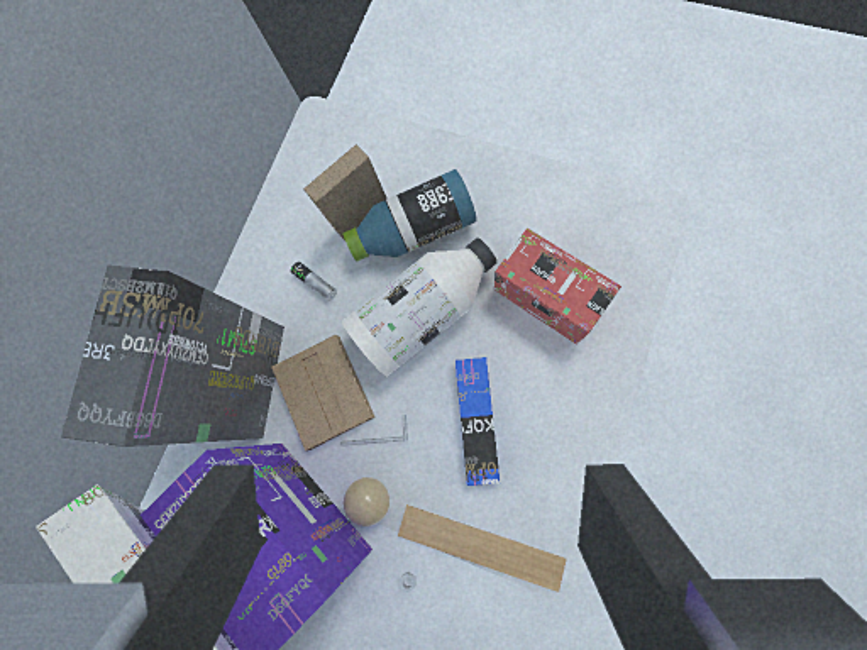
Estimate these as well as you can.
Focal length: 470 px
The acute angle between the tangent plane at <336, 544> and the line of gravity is 0 deg.
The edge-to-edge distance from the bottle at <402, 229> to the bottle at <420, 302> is 0.015 m.
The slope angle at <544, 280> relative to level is 0 deg.
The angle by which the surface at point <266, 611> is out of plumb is 90 deg.
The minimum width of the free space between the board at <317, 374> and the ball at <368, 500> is 0.044 m.
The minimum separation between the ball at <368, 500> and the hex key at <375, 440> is 0.031 m.
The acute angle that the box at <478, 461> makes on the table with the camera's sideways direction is 85 deg.
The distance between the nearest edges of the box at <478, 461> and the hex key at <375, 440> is 0.051 m.
